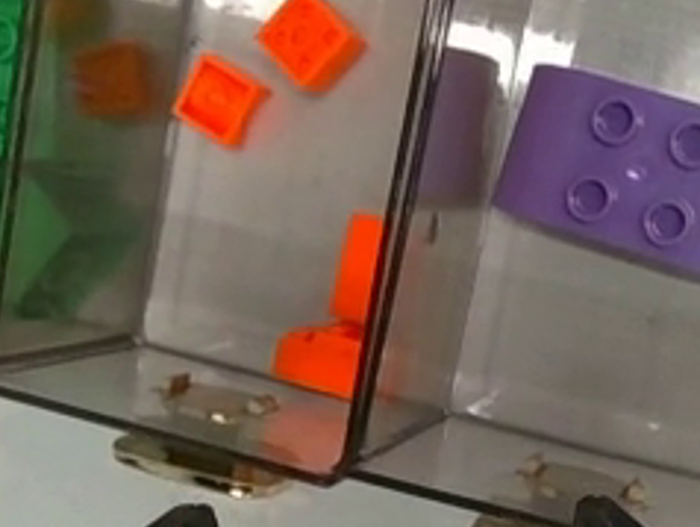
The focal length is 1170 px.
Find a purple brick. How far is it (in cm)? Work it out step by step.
Location: (654, 178)
Endpoints: (631, 261), (680, 101)
Size in pixels = √((680 - 631)² + (261 - 101)²) = 167 px
Physical size ≈ 3.3 cm
Depth = focal length × physical size / size in pixels = 1170 × 3.3 / 167 = 23.1 cm
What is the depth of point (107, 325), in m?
0.270
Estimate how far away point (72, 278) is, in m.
0.251
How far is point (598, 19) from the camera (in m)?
0.250
